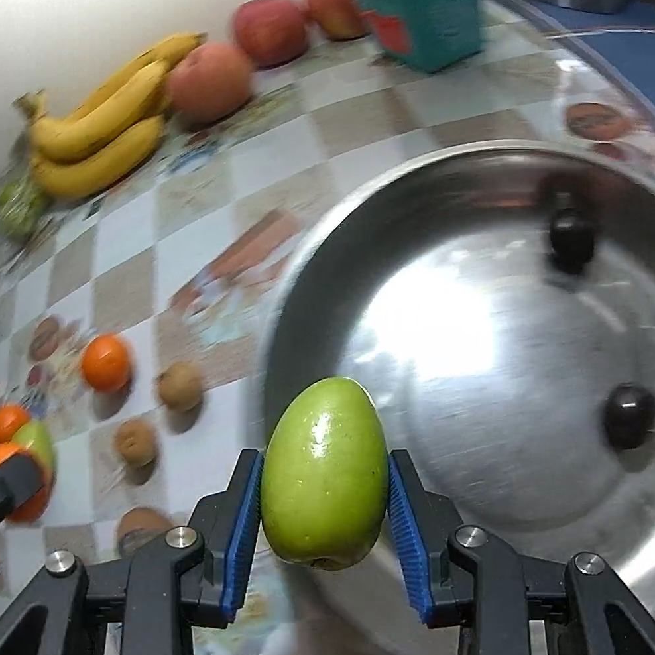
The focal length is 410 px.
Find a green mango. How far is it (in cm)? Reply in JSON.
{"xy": [323, 486], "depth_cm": 9.7}
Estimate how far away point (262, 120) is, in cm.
27.5
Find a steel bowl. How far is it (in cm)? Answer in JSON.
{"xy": [434, 288], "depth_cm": 18.8}
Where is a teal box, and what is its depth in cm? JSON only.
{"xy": [427, 19], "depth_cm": 19.5}
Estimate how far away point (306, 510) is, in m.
0.095
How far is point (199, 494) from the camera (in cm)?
19.5
